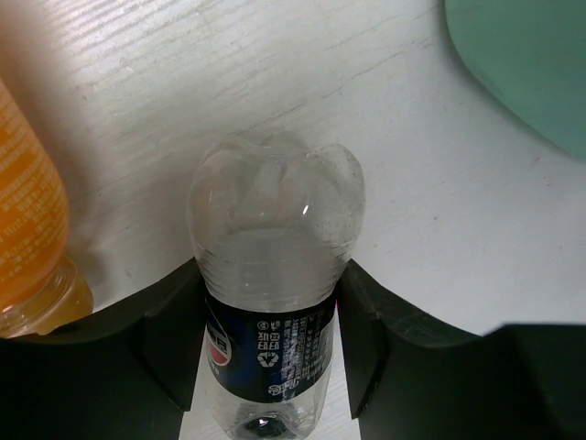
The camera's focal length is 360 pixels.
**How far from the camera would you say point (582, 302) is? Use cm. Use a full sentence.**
Looking through the camera, point (582, 302) is about 25.9 centimeters away.

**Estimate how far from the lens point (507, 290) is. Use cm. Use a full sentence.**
From the viewpoint of this photo, point (507, 290) is 23.0 centimeters away.

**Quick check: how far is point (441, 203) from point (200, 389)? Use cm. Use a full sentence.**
A string stretched from point (441, 203) to point (200, 389) would measure 16.2 centimeters.

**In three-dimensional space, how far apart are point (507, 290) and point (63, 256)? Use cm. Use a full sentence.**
The distance of point (507, 290) from point (63, 256) is about 24.7 centimeters.

